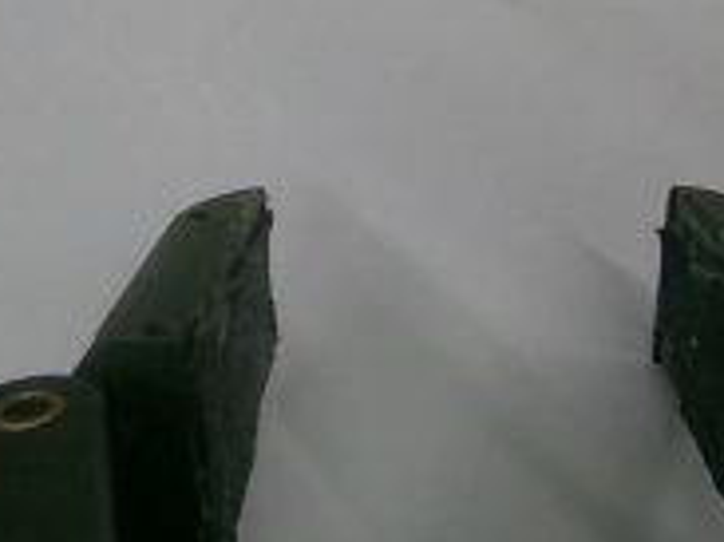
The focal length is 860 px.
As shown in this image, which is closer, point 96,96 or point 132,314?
point 132,314

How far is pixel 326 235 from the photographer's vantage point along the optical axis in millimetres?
122

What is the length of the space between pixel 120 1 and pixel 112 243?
1.87 inches

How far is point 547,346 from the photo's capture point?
111mm

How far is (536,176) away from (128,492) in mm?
75

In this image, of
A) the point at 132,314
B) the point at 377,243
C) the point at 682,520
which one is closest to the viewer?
the point at 132,314

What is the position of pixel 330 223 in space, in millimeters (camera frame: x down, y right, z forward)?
(-7, -4, 122)

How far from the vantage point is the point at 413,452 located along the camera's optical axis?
10.7 cm

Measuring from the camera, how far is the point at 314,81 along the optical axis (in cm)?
13.4

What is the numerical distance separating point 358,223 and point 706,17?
0.065 m

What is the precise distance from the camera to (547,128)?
126 mm

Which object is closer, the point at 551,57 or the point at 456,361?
the point at 456,361

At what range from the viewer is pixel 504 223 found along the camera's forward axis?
0.392ft

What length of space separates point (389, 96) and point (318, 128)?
0.012m

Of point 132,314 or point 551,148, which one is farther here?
point 551,148

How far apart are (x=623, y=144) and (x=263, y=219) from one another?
0.060 meters

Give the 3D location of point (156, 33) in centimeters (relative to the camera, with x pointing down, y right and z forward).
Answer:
(-4.0, -3.4, 14.2)

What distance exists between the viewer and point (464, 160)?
125 millimetres

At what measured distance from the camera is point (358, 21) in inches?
5.46

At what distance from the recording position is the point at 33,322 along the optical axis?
12.0 cm

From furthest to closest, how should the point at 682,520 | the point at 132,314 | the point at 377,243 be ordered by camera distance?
the point at 377,243
the point at 682,520
the point at 132,314

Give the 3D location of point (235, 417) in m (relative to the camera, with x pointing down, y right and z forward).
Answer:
(0.013, -0.011, 0.077)

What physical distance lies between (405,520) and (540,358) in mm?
26
